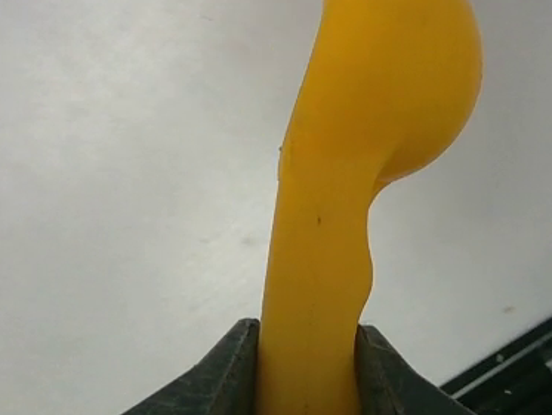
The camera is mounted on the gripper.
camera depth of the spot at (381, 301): 28.6 cm
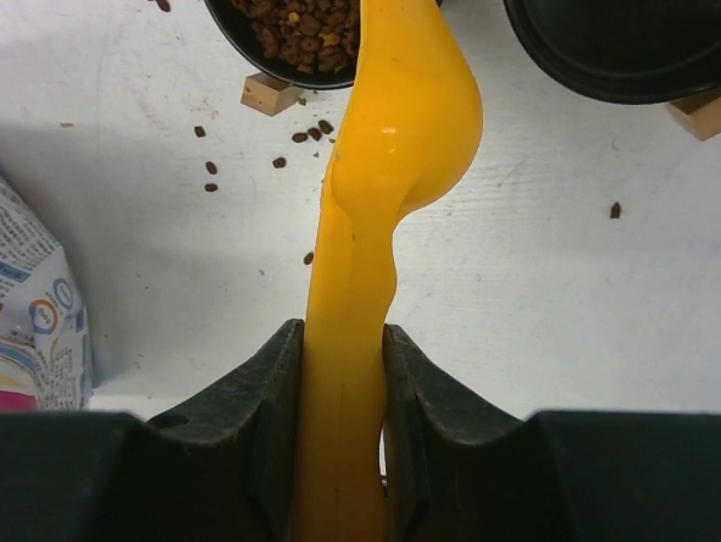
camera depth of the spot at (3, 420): 3.2 cm
